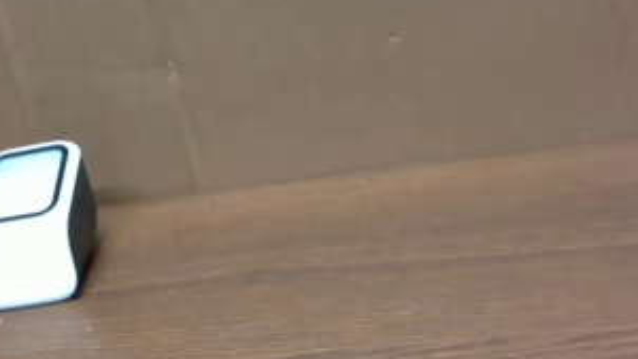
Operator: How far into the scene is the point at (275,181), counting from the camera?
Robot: From the viewpoint of this photo, the point at (275,181) is 64.3 centimetres away.
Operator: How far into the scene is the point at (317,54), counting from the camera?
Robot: From the viewpoint of this photo, the point at (317,54) is 59.4 centimetres away.
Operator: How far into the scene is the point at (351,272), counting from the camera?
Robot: From the viewpoint of this photo, the point at (351,272) is 47.8 centimetres away.
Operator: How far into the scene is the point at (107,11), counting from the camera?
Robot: From the viewpoint of this photo, the point at (107,11) is 58.6 centimetres away.
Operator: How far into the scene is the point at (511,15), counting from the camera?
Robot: From the viewpoint of this photo, the point at (511,15) is 57.5 centimetres away.
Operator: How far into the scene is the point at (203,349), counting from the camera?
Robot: From the viewpoint of this photo, the point at (203,349) is 41.9 centimetres away.
